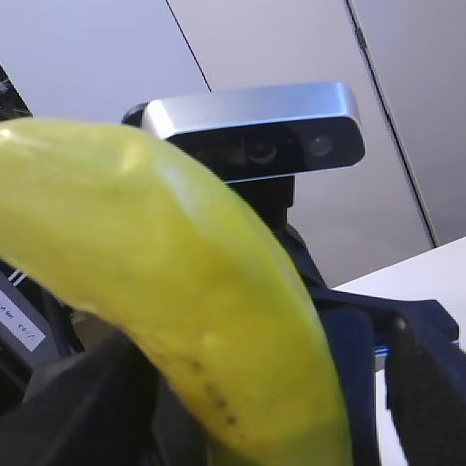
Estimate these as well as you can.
how far the banana at (117,221) from gripper fingers
Tell me briefly. Answer: Measured at the fingertips, my distance to the banana at (117,221) is 5.3cm.
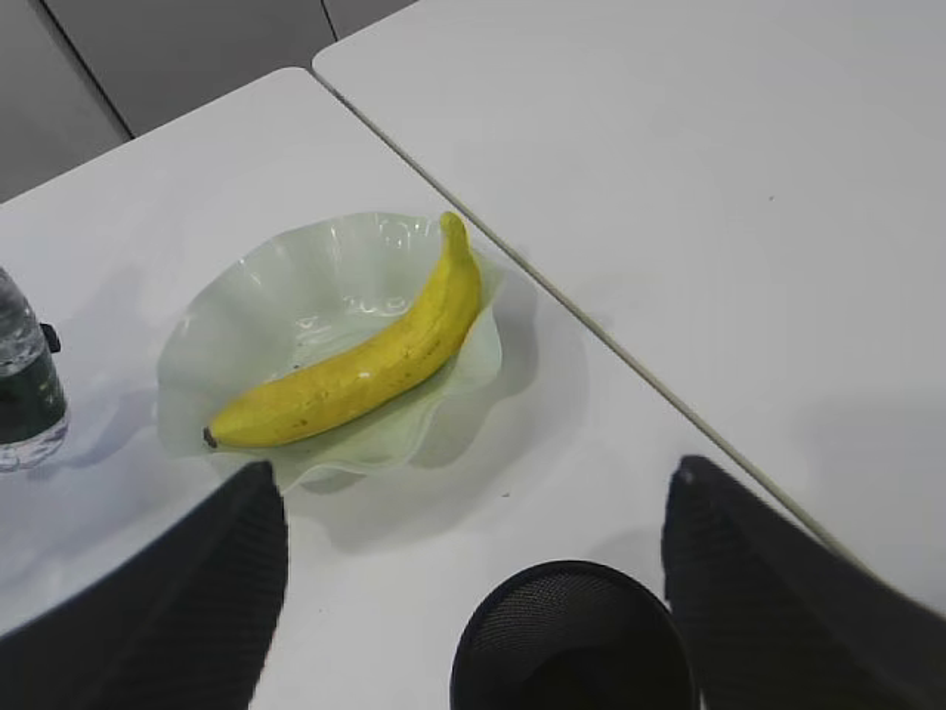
how far the bottle at (34,414) from gripper fingers
Tell me briefly. Answer: Measured at the fingertips, my distance to the bottle at (34,414) is 35.2cm.
